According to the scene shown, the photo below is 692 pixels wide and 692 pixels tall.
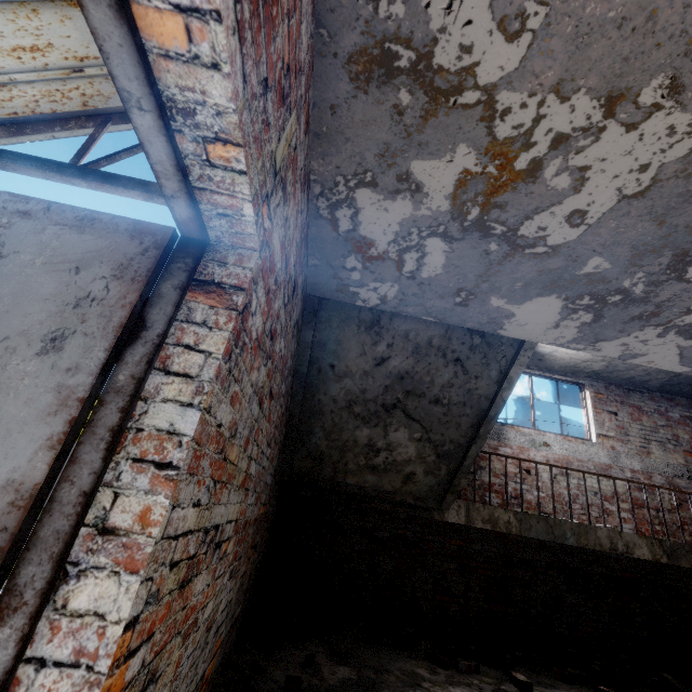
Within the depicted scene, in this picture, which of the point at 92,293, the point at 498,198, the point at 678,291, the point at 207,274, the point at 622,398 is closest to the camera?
the point at 92,293

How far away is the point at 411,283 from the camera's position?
3025 mm

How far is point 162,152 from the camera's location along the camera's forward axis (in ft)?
3.35

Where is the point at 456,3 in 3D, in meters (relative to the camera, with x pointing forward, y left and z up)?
(1.38, -0.44, 1.37)

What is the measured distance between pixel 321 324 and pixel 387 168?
74.5 inches

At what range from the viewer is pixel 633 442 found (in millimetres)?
7531

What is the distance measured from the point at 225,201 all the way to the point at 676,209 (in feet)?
8.13

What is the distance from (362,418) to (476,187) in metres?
2.91

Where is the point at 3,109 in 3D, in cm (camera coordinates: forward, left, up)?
(170, 168, 116)

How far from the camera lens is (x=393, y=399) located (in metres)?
4.09

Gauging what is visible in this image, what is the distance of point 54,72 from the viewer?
5.42ft

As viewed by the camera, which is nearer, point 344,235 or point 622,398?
point 344,235

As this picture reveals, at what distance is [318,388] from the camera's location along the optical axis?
13.4 ft

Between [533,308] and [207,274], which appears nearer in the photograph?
[207,274]

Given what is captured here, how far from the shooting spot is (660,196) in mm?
1946

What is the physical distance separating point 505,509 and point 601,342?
9.96ft

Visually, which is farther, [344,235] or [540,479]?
[540,479]

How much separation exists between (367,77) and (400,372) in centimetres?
280

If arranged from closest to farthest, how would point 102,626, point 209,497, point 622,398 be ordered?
point 102,626
point 209,497
point 622,398

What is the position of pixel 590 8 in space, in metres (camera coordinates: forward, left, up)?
(1.33, -0.94, 1.30)

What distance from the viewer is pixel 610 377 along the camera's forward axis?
7891 millimetres

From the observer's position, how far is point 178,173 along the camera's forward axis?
1.08 m

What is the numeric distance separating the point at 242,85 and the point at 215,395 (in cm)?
93
